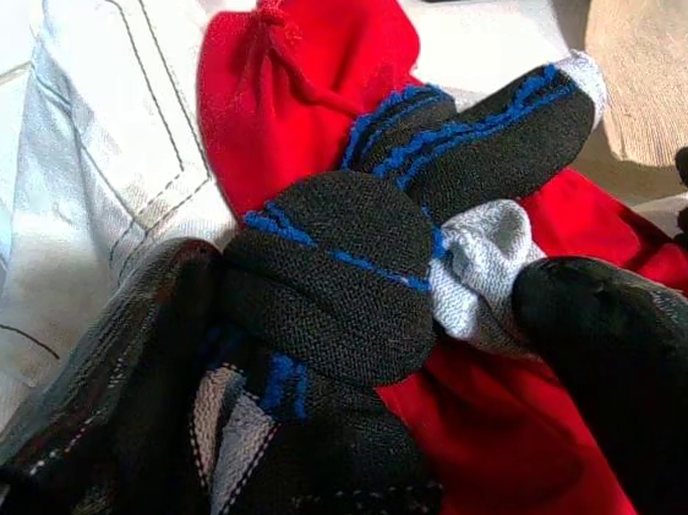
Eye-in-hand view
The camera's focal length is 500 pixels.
Looking at this photo, what's the depth of the spot at x=229, y=496? Round it. It's roughly 7 cm from the lens.
Estimate depth: the spot at x=656, y=4. Round it. Roughly 38 cm from the viewpoint.
What distance separates the spot at x=501, y=33 from the camera? Round it. It's 37 cm away.
I need to know which is nearer the camera, the spot at x=435, y=425 or the spot at x=594, y=429. The spot at x=594, y=429 is closest.
Along the viewing direction, how far away is the spot at x=322, y=373? Round it. Estimated at 8 cm.
how far is the spot at x=435, y=425 from the spot at x=501, y=33 in real life
Round it. I'd say 35 cm.
If I'm looking through this camera, how far away is the spot at x=241, y=485? Round it. It's 7 cm away.
